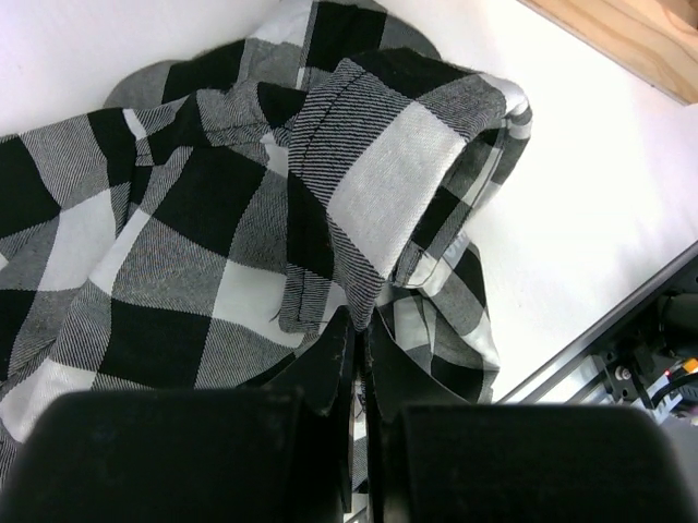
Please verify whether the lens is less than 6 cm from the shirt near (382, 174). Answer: no
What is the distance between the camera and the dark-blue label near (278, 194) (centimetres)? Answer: There isn't a dark-blue label in this view.
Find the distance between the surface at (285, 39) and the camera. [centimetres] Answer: I'd say 22.4 cm.
